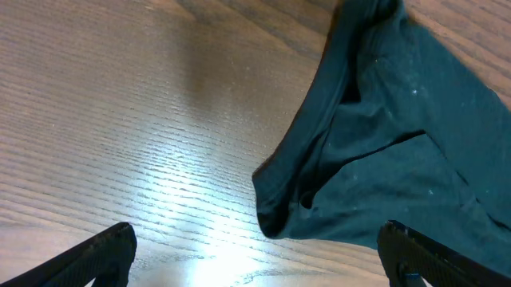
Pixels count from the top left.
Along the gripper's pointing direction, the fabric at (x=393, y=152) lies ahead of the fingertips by 12.9 centimetres.
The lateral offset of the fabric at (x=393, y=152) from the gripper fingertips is 11.9 centimetres right.
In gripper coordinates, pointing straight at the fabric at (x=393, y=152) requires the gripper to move down.
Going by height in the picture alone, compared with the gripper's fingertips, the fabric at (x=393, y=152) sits higher.
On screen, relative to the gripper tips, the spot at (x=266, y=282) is lower.
